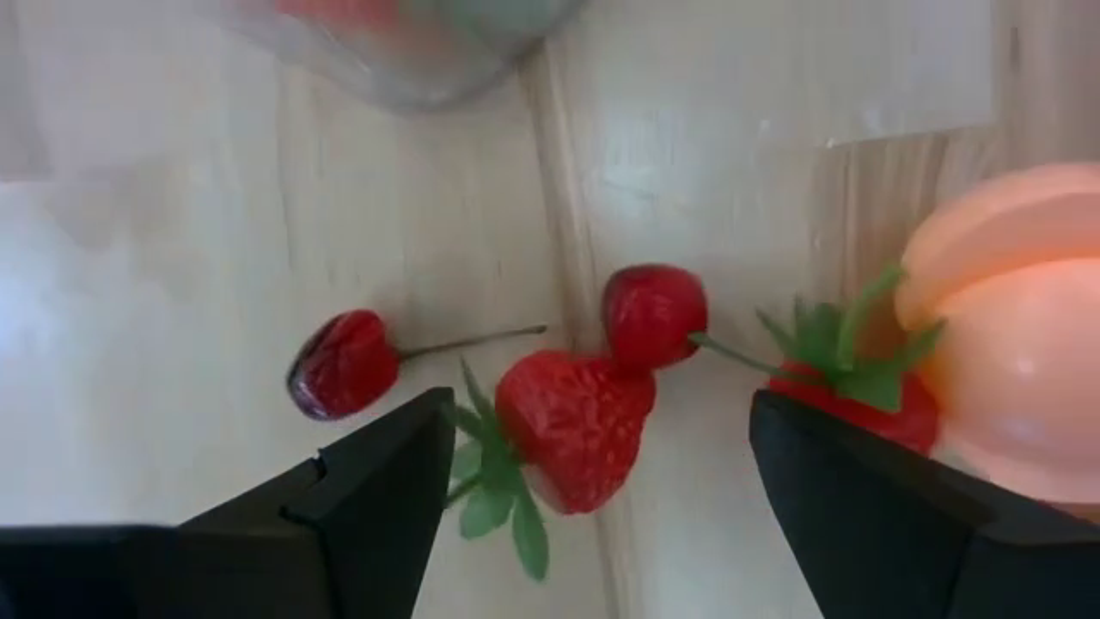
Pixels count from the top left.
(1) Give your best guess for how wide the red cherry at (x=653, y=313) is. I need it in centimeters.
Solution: A grasp on the red cherry at (x=653, y=313) requires a jaw opening of about 2.1 cm.
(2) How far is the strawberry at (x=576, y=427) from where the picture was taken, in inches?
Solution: From the lens, the strawberry at (x=576, y=427) is about 4.2 in away.
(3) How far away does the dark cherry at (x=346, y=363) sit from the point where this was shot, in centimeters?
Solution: From the viewpoint of this photo, the dark cherry at (x=346, y=363) is 11.2 cm away.
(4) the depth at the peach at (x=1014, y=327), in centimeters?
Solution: The range from the camera to the peach at (x=1014, y=327) is 9.4 cm.
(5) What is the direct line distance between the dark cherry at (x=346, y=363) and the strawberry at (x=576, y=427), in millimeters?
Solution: The dark cherry at (x=346, y=363) and the strawberry at (x=576, y=427) sit about 48 mm from each other.
